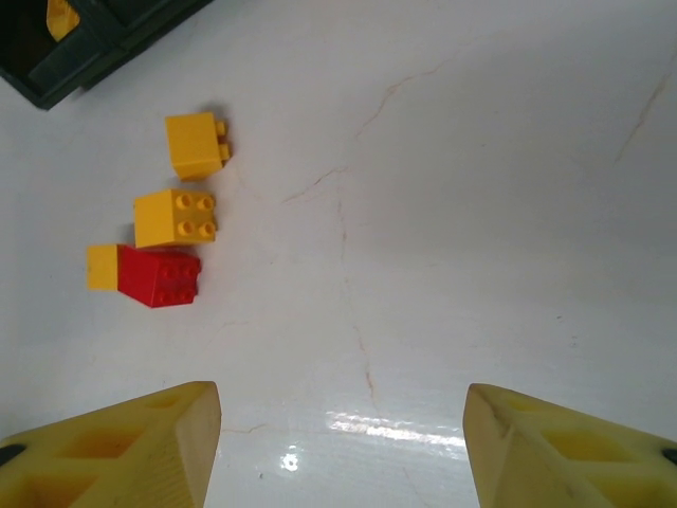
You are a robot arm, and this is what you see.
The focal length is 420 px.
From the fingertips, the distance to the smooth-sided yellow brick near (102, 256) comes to ten inches.
